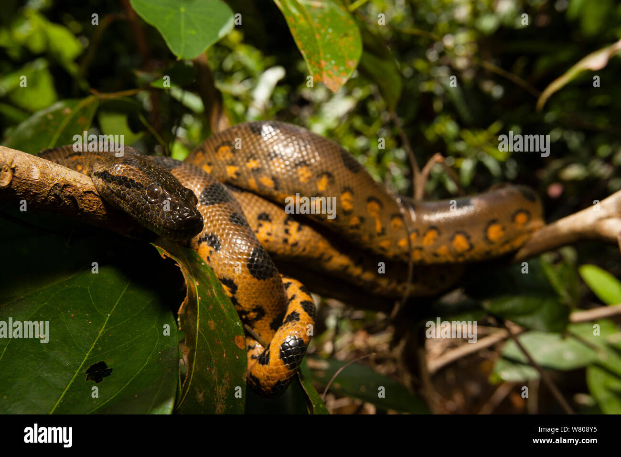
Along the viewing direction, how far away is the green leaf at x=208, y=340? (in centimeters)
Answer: I'd estimate 23.6 cm.
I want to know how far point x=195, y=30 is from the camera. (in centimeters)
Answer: Approximately 31.7 cm.
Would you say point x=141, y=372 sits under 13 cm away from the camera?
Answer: no
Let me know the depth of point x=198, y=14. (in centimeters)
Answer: I'd say 33.0 cm.
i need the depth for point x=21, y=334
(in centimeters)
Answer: Roughly 23.5 cm.
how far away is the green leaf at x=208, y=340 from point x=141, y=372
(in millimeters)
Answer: They're about 38 mm apart.
